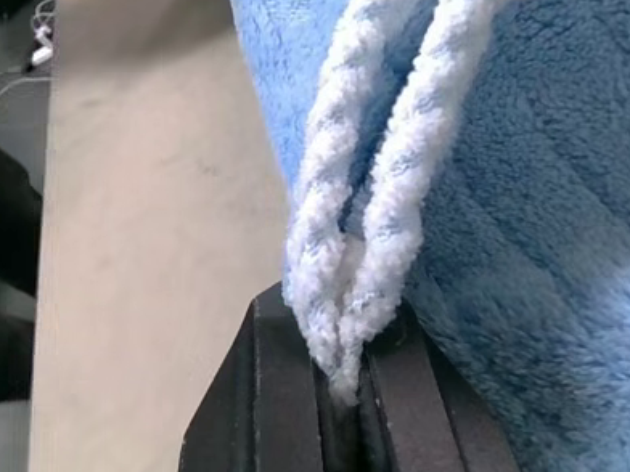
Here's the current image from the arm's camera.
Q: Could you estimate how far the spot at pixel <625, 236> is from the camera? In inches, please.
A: 3.4
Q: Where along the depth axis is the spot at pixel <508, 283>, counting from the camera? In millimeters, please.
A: 87
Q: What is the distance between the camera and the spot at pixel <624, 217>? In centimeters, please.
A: 8.7
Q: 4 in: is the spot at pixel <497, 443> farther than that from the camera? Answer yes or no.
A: No.
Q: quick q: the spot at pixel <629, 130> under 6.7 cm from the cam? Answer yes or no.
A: No.
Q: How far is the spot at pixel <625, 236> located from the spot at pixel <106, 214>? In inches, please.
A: 7.0
